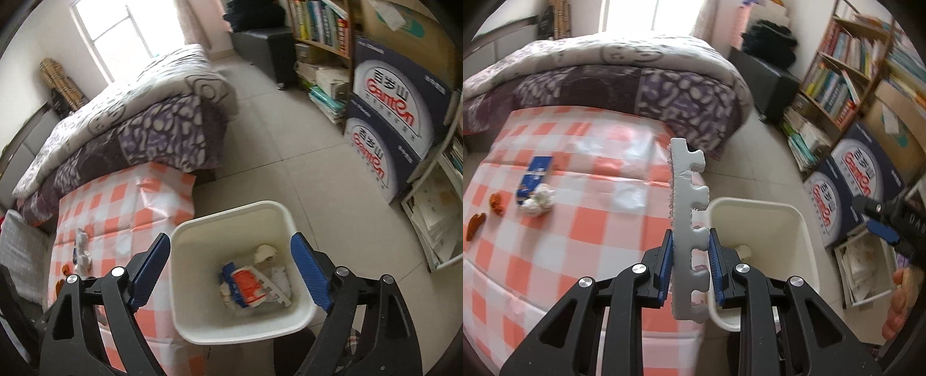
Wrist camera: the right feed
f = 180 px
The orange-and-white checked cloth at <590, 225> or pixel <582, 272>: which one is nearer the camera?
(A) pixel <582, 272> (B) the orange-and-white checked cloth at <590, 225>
(A)
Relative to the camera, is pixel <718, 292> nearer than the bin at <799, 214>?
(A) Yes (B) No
(A)
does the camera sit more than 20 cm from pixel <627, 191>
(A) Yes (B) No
(A)
